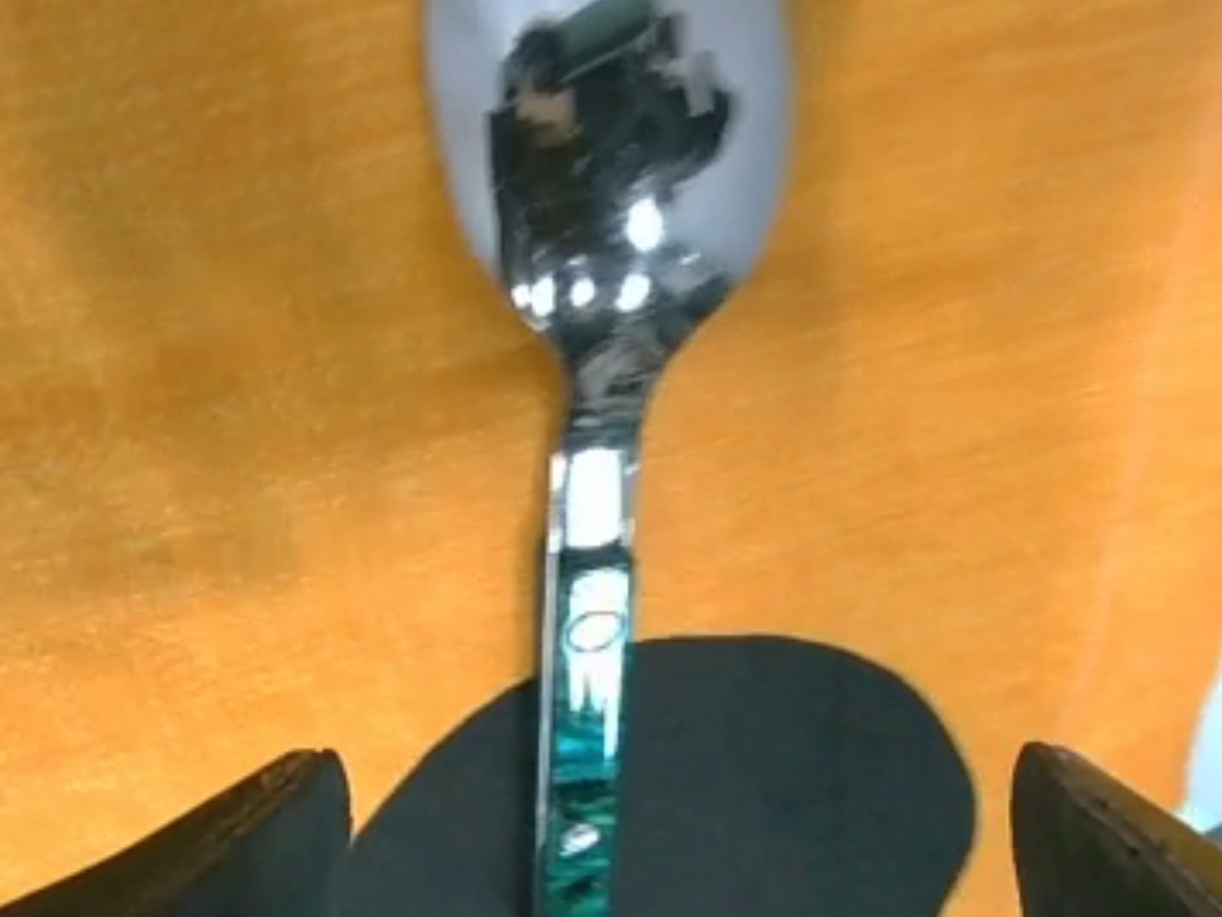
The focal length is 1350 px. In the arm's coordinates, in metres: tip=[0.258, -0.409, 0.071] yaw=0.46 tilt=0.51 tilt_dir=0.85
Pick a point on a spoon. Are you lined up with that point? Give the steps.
Spoon: at (609, 29)
Where the gripper would land: (509, 534)
Offset right in the picture ~ 0.015 m
Offset up in the picture ~ 0.065 m
Picture right, in the arm's axes = (cos(yaw), sin(yaw)) = (cos(0.46), sin(0.46)) = (0.896, 0.444)
Picture up, in the arm's axes = (-sin(yaw), cos(yaw)) = (-0.444, 0.896)
Move = offset right * picture right + offset up * picture up = 0.015 * (0.896, 0.444) + 0.065 * (-0.444, 0.896) = (-0.015, 0.065) m
New position = tip + move = (0.258, -0.409) + (-0.015, 0.065) = (0.243, -0.344) m
Distance to move = sqrt((-0.015)**2 + 0.065**2) = 0.067 m
Lined up (within 0.02 m)? 0.067 >= 0.02, so no
